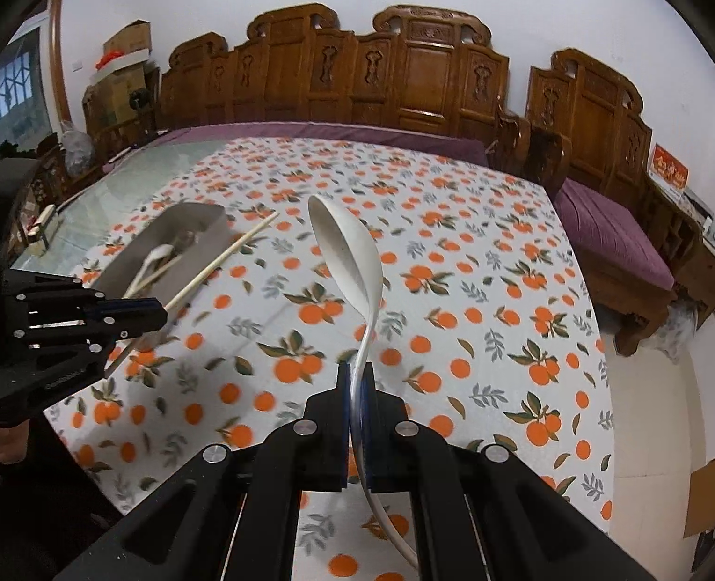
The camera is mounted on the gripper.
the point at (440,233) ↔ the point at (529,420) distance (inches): 11
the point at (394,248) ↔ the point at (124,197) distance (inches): 27
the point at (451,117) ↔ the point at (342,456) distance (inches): 52
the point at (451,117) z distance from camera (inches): 41
